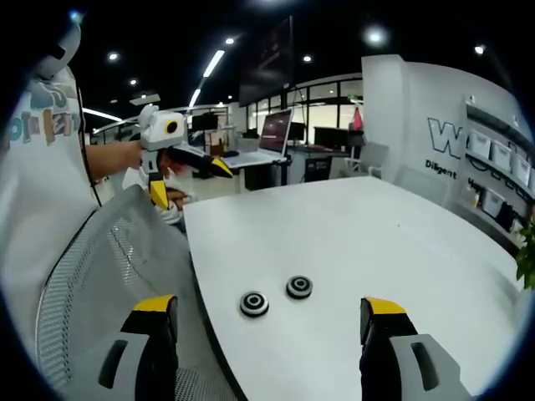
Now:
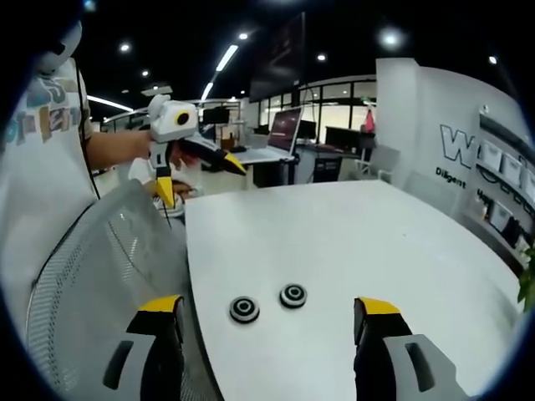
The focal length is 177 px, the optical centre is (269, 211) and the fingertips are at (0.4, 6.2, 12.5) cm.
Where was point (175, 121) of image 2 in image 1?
[164, 130]
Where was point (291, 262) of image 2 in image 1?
[293, 257]
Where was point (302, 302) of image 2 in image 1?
[308, 293]
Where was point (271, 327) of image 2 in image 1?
[280, 320]
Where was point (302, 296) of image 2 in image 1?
[308, 287]
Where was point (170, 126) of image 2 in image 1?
[159, 135]
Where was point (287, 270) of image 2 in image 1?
[290, 264]
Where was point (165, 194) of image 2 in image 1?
[161, 199]
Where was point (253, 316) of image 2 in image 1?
[263, 309]
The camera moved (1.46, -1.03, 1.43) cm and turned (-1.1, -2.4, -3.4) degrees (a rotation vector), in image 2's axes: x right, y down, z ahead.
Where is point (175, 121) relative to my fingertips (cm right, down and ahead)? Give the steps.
In image 1: (164, 130)
Lens distortion: too large to triangulate
Depth by eye ≈ 22.0 cm
Right of the camera ≈ -14.6 cm
Down from the camera ≈ -14.0 cm
Offset = (right, down, depth) − fingertips = (-14.6, -14.0, 22.0) − (0.4, 6.2, 12.5) = (-15.0, -20.2, 9.5) cm
Is that point where the fingertips would close? no
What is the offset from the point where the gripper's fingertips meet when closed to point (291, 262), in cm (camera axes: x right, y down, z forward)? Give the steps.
In image 1: (293, 257)
Lens distortion: small
Without the rotation = (293, 257) rotated by (1.1, 2.4, 3.4) degrees = (298, 255)
Parallax in x = 298 − 291 = 7 px, too small to triangulate
Depth by eye ≈ 34.0 cm
Right of the camera ≈ 4.3 cm
Down from the camera ≈ 10.1 cm
Offset = (right, down, depth) − fingertips = (4.3, 10.1, 34.0) − (0.4, 6.2, 12.5) = (3.9, 3.9, 21.5) cm
Is that point where the fingertips would close? no
